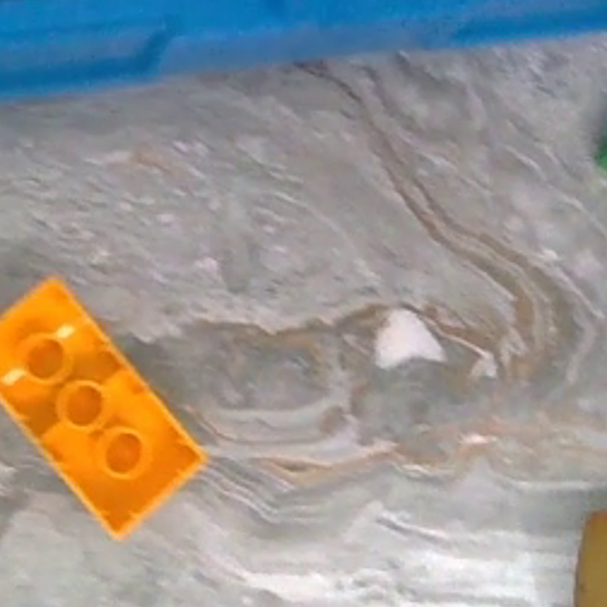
(1) Give me a length estimate for the orange-yellow lego @ (49, 362).
Solution: 6 cm
(2) I'm about to grab the orange-yellow lego @ (49, 362). How wide is it?
Solution: 3 cm
(3) Depth to the orange-yellow lego @ (49, 362), please.
Solution: 25 cm
